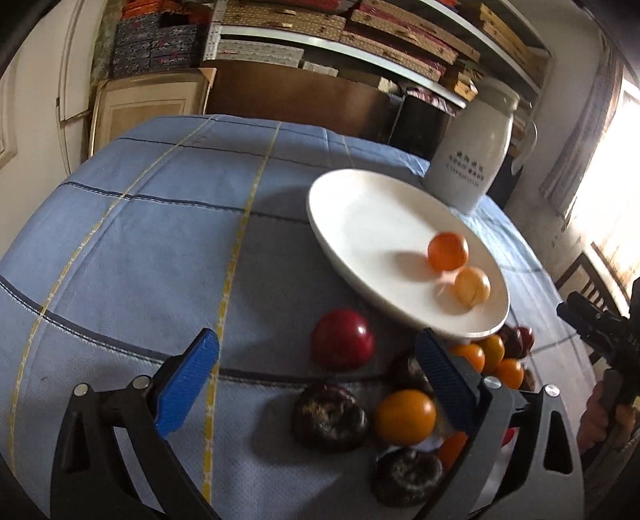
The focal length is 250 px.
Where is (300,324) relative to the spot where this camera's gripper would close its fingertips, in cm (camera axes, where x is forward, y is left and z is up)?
(4.4, 1.2, -1.0)

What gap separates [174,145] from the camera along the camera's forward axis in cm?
32.5

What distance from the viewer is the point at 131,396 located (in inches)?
2.08

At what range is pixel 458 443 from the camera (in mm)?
101

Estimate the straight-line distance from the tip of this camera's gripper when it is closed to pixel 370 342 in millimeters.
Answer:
39

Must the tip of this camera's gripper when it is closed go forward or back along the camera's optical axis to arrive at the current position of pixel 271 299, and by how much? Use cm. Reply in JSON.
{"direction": "forward", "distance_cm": 5.2}

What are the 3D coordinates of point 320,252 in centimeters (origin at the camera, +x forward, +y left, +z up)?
(23.5, -0.4, 1.0)

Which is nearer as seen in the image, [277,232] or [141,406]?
[141,406]

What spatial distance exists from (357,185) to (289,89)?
3.019 feet

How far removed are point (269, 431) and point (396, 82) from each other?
142.9 cm

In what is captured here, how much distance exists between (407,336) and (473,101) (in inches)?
18.66

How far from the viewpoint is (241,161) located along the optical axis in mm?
333

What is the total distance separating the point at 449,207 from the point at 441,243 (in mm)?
239

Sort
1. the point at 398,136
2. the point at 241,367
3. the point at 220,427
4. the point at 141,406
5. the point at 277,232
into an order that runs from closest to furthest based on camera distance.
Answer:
the point at 141,406 < the point at 220,427 < the point at 241,367 < the point at 277,232 < the point at 398,136

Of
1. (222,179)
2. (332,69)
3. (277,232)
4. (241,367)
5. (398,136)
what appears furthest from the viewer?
(398,136)

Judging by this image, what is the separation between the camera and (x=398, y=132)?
3.423 ft

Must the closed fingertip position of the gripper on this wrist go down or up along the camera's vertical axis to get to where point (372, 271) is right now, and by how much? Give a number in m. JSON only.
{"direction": "up", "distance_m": 0.027}

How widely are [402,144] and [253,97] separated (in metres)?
0.757

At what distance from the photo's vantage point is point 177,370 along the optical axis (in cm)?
7.1

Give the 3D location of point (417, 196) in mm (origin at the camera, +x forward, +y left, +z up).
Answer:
(340, -152, 101)

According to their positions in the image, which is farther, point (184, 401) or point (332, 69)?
point (332, 69)

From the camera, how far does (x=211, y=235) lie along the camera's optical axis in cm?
21.1

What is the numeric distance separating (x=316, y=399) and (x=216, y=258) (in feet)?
0.450

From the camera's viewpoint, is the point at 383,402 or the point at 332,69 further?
the point at 332,69

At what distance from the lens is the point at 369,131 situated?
3.528ft

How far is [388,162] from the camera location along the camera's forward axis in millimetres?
512

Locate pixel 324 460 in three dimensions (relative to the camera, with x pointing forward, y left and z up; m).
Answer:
(0.109, -0.005, -0.114)
